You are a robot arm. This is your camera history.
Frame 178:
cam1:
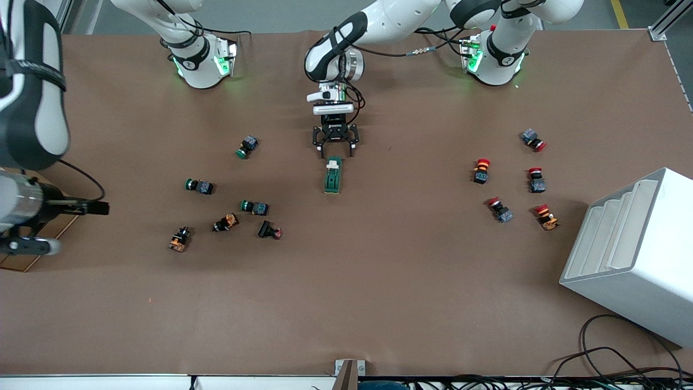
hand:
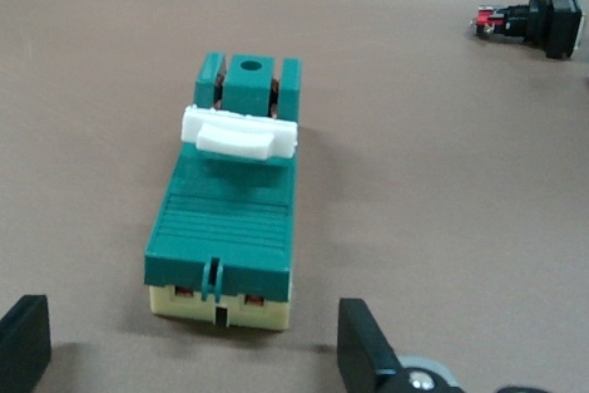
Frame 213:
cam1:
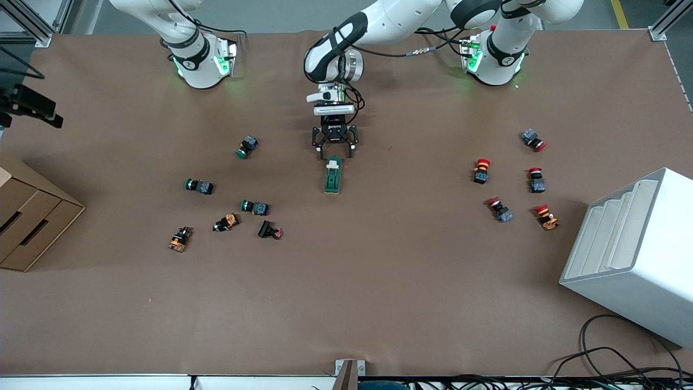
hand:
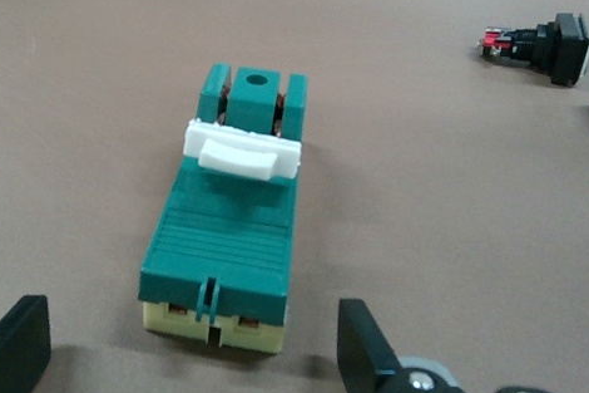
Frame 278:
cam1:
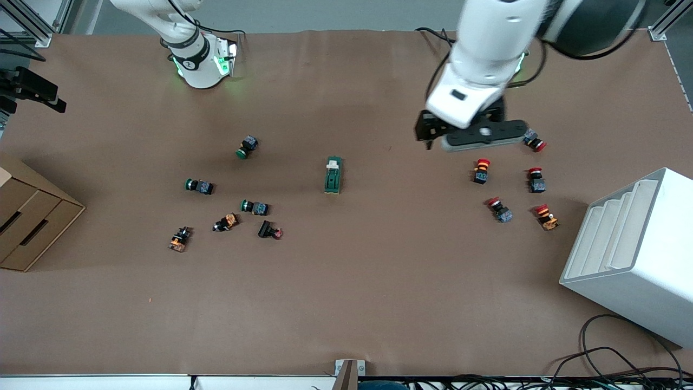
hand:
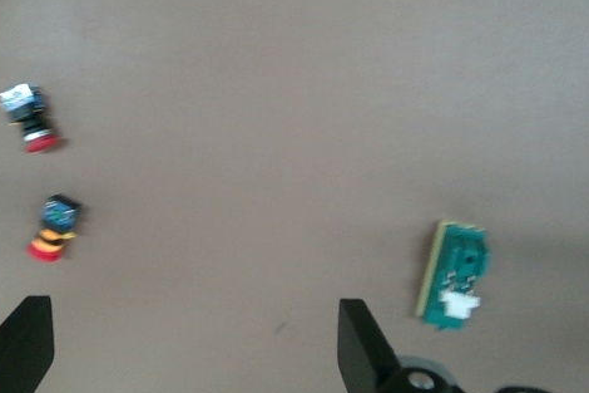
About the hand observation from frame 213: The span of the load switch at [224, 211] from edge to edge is 4 cm.
